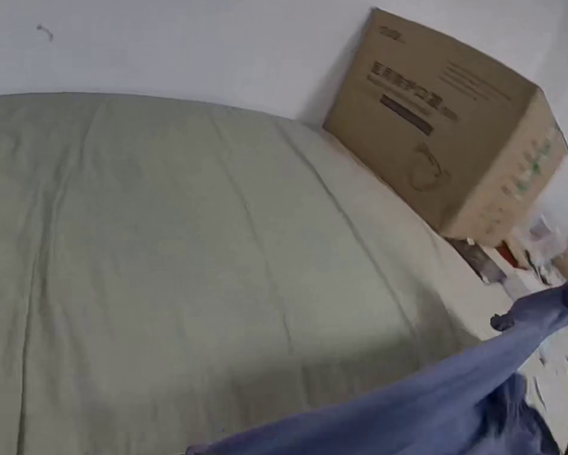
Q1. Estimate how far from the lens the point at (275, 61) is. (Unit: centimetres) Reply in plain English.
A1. The depth is 101.1 cm.

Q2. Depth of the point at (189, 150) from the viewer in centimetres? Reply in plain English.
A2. The camera is 62.9 cm from the point at (189, 150).

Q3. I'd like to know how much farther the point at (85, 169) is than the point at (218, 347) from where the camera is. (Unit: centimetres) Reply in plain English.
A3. Something like 15.3 cm.

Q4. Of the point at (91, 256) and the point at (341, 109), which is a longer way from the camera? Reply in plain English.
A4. The more distant is the point at (341, 109).

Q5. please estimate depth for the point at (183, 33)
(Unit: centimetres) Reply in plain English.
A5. 81.6 cm or so.

